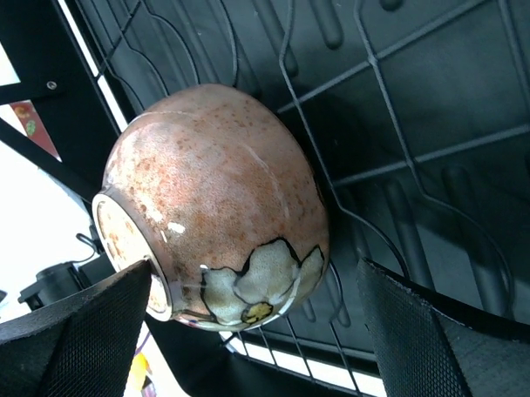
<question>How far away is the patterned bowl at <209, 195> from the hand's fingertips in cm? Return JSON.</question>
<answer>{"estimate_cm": 3.9}</answer>
